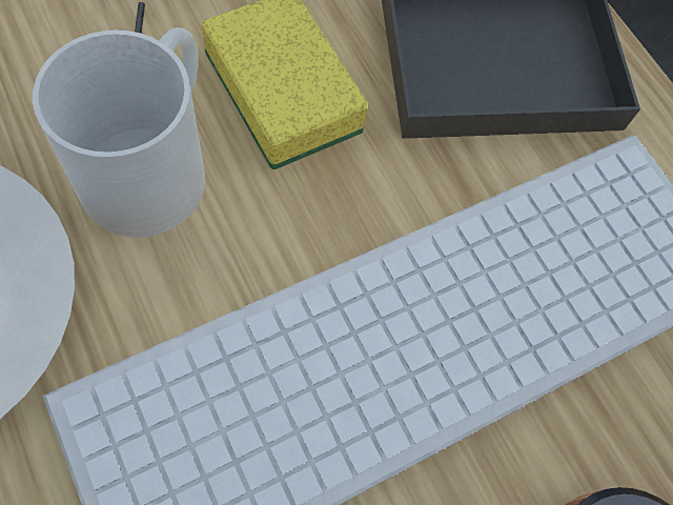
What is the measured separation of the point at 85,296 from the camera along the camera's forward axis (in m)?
0.46

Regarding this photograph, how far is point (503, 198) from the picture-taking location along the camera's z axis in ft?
1.63

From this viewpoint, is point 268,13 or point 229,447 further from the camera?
point 268,13

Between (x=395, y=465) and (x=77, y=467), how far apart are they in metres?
0.18

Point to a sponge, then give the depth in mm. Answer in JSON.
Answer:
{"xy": [284, 79], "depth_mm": 498}

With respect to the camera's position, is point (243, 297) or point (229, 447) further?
point (243, 297)

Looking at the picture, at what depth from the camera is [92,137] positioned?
48.7 centimetres

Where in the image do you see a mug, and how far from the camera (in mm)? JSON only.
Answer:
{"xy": [123, 113], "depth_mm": 488}

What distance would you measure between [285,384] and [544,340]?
0.16 meters

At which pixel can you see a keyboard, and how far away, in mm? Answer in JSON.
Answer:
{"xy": [385, 349], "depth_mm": 445}

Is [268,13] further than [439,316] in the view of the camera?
Yes

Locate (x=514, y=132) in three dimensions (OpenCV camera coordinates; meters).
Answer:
(0.130, -0.088, 0.533)

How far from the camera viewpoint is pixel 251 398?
42.6cm

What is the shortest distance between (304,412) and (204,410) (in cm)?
5.7

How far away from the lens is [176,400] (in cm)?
42.2

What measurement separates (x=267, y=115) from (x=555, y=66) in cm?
23.2

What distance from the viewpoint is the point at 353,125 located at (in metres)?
0.51

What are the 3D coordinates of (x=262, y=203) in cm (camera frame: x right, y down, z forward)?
(-5.0, -3.3, 49.7)

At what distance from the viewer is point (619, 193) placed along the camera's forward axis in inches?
19.78

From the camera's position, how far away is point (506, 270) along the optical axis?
472 millimetres
